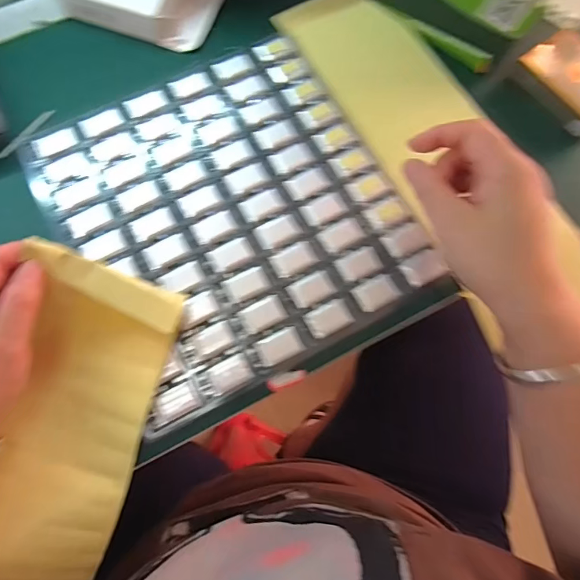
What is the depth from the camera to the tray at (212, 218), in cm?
34.0
